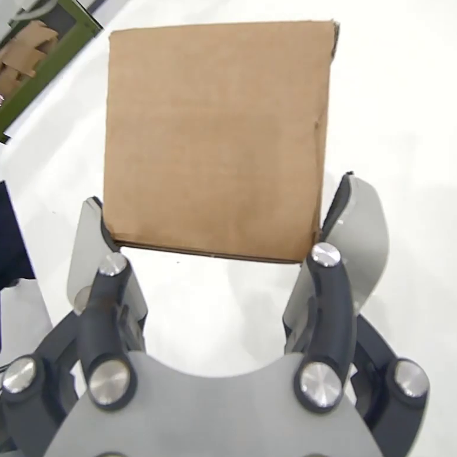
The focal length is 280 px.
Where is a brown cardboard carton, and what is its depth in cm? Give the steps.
Pixel: (217, 113)
Endpoints: (215, 254), (223, 24)
Apparent span = √((223 - 215)² + (254 - 24)²) = 230 px
True span ≈ 7.7 cm
Distance = focal length · true span / apparent span = 280 · 7.7 / 230 = 9.4 cm
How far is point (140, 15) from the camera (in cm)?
41.2
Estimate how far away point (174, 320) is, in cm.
27.2
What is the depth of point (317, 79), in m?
0.09
